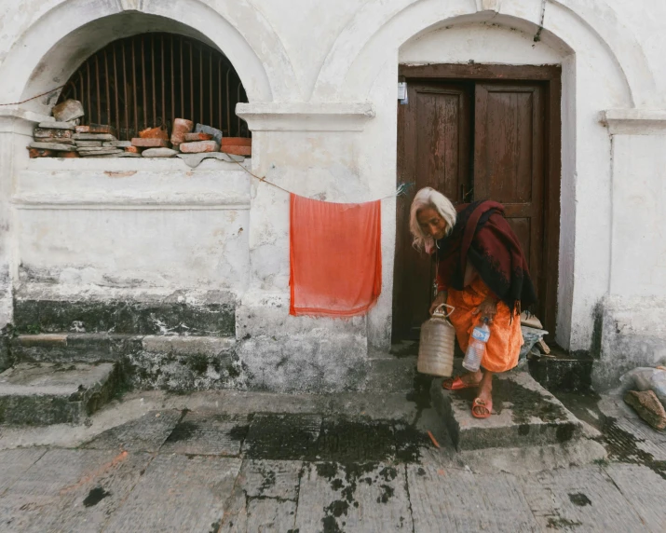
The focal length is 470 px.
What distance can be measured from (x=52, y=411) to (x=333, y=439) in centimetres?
217

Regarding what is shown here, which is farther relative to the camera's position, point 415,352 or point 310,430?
point 415,352

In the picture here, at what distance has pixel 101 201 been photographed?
4.22m

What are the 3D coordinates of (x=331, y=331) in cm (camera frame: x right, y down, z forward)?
(-2, 56, 407)

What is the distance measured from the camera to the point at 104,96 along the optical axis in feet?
15.3

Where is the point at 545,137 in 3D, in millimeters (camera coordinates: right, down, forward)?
(2023, -1229, 4469)

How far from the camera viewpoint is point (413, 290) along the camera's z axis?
179 inches

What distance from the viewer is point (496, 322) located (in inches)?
134

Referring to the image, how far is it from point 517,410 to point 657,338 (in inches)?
67.9

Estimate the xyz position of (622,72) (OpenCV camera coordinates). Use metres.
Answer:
(2.50, -1.68, 4.05)

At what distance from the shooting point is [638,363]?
416 centimetres

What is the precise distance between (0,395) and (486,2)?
501 centimetres

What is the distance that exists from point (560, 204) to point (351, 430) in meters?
2.83

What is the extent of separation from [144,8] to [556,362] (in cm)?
474

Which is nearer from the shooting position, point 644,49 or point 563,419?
point 563,419

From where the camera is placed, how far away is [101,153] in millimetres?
4414

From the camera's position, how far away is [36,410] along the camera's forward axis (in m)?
3.60

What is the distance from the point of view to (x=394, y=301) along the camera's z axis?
14.7 feet

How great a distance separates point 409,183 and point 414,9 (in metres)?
1.46

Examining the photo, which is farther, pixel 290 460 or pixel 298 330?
pixel 298 330

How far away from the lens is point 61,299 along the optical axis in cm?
427
